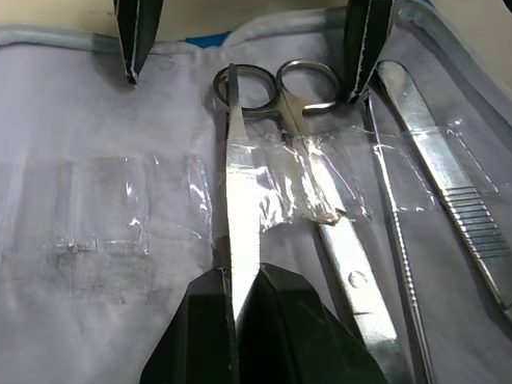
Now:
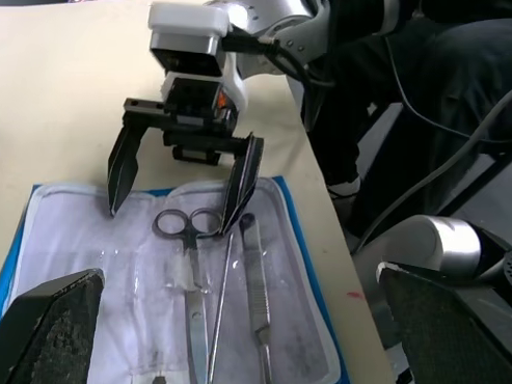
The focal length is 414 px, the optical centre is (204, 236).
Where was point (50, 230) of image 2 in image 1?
[10, 121]
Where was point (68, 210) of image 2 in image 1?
[40, 77]
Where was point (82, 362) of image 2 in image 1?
on the gripper
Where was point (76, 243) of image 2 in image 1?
[67, 141]
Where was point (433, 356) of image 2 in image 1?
on the gripper
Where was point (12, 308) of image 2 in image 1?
on the gripper
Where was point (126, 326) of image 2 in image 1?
hidden
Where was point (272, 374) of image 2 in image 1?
out of view
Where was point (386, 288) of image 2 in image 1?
on the gripper
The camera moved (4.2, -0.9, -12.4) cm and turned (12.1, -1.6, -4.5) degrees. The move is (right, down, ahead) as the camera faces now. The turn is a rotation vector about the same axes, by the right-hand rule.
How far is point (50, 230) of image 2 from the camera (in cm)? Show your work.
In image 1: (10, 121)
Lens distortion: small
Corrected for the turn = (10, 121) rotated by (-12.1, 1.6, 4.5) degrees = (37, 198)
Shift in y = 198 - 230 = -32 px
Pixels from centre = 198 - 236 = -38 px
Depth = (focal length × move down - pixels from centre × move ahead) / shift = (414 × (-0.9) - (-38) × (-12.4)) / (-32) = (-372.6 - 471.2) / (-32) = -843.8 / (-32) = 26.4 cm
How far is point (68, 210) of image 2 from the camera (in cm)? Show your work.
In image 1: (40, 77)
Lens distortion: small
Corrected for the turn = (40, 77) rotated by (-12.1, 1.6, 4.5) degrees = (71, 161)
Shift in y = 161 - 210 = -49 px
Pixels from centre = 161 - 236 = -75 px
Depth = (focal length × move down - pixels from centre × move ahead) / shift = (414 × (-0.9) - (-75) × (-12.4)) / (-49) = (-372.6 - 930) / (-49) = -1302.6 / (-49) = 26.6 cm
